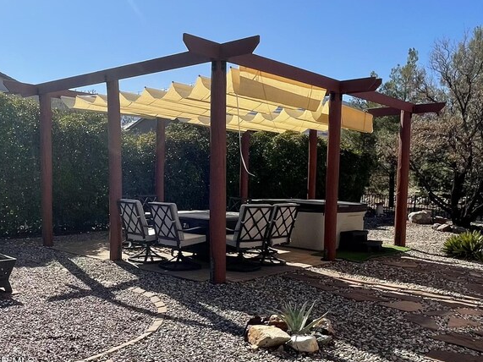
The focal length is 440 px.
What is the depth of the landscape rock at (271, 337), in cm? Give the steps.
Endpoints: (246, 336), (290, 336)
Real size ≈ 32.4 cm
Size in pixels = 290 − 246 = 44 px
Distance from the camera = focal length × real size / size in pixels = 440 × 32.4 / 44 = 324.0 cm
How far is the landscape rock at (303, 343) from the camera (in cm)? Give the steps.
Endpoints: (288, 344), (318, 344)
Real size ≈ 22.1 cm
Size in pixels = 318 − 288 = 30 px
Distance from the camera = focal length × real size / size in pixels = 440 × 22.1 / 30 = 324.1 cm
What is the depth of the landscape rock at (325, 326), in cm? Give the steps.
Endpoints: (315, 329), (333, 329)
Real size ≈ 14.6 cm
Size in pixels = 333 − 315 = 18 px
Distance from the camera = focal length × real size / size in pixels = 440 × 14.6 / 18 = 356.9 cm
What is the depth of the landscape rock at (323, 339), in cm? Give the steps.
Endpoints: (314, 335), (333, 339)
Real size ≈ 14.6 cm
Size in pixels = √((333 − 314)² + (339 − 335)²) = 19 px
Distance from the camera = focal length × real size / size in pixels = 440 × 14.6 / 19 = 338.1 cm
